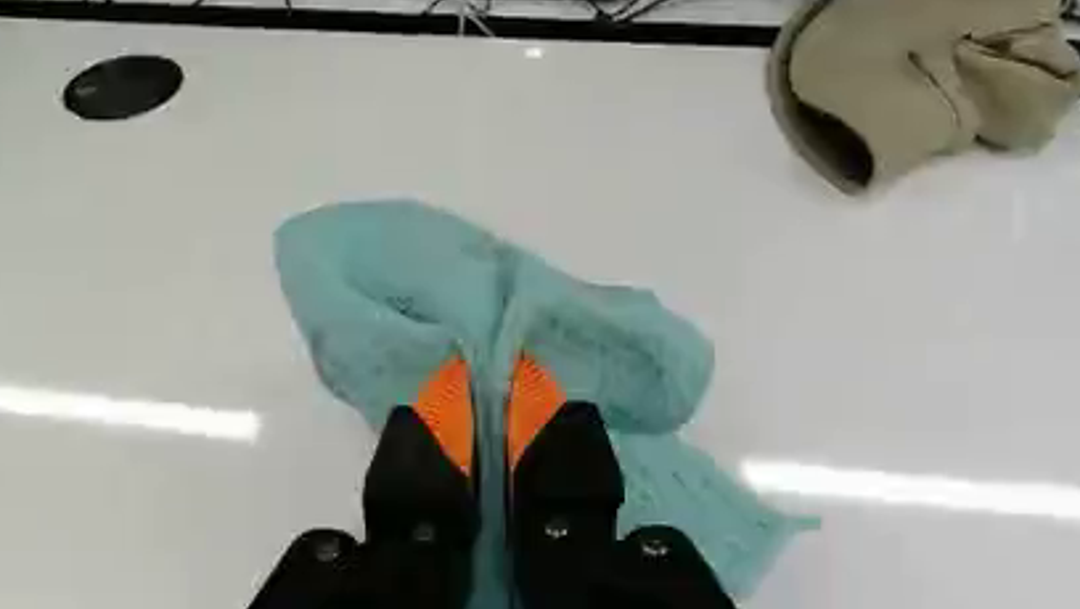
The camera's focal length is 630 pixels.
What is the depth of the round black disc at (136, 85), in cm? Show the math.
Physical span ≈ 9.1 cm
Edge pixels: (63, 94), (182, 80)
Span in pixels = sqrt((182 - 63)^2 + (94 - 80)^2) = 120 px
Depth = focal length * physical span / span in pixels = 630 * 9.1 / 120 = 47.8 cm
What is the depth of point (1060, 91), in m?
0.423
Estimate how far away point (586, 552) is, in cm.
12.3
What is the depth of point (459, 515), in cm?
12.6
